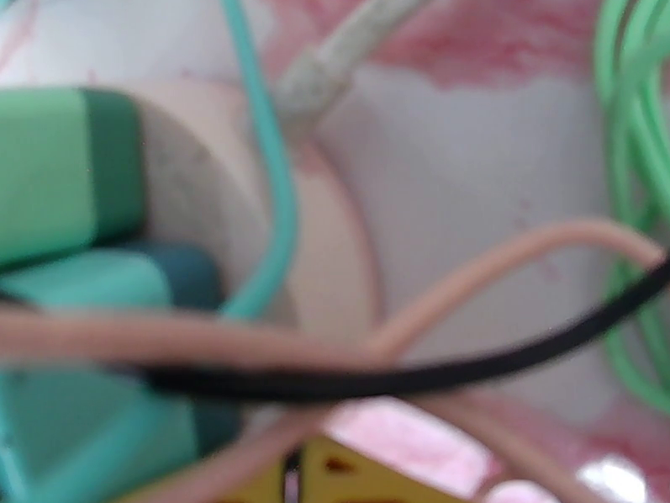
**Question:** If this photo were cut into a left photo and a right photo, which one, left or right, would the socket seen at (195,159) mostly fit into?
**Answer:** Left.

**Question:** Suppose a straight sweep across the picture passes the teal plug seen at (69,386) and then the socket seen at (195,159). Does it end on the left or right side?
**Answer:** Right.

